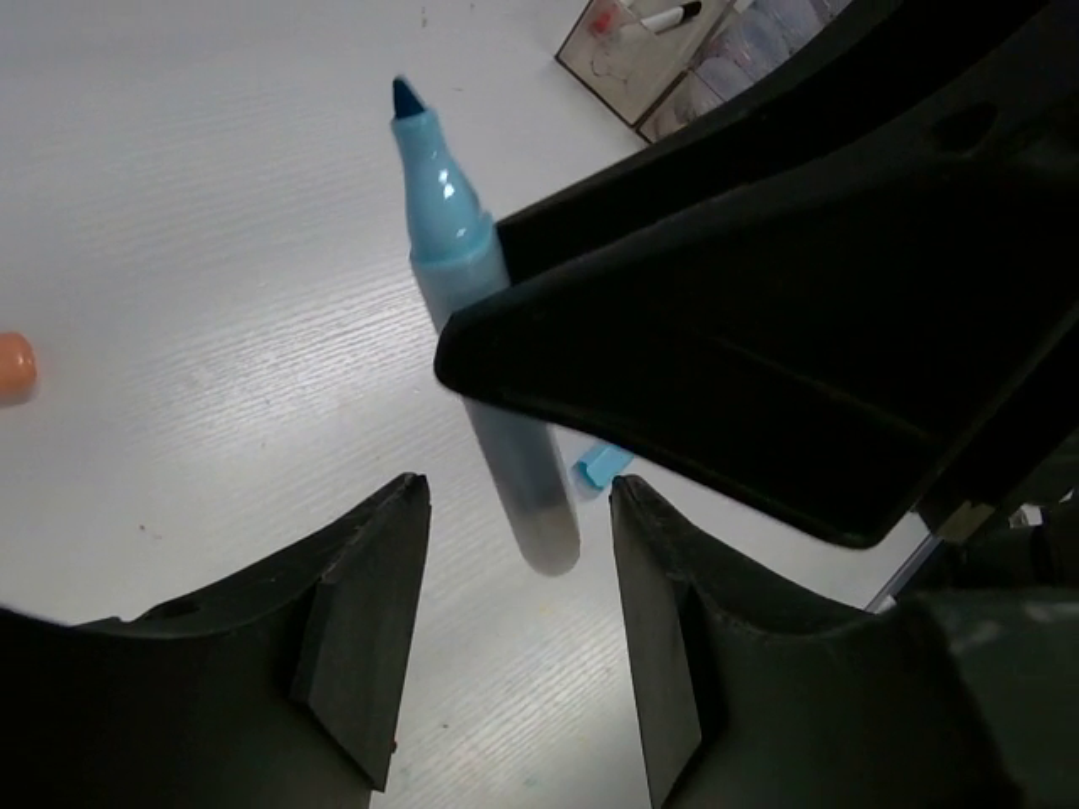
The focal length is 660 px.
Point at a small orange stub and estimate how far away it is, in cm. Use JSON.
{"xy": [17, 354], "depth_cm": 26.5}
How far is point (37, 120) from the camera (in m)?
0.306
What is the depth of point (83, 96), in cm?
31.9
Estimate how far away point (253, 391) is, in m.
0.320
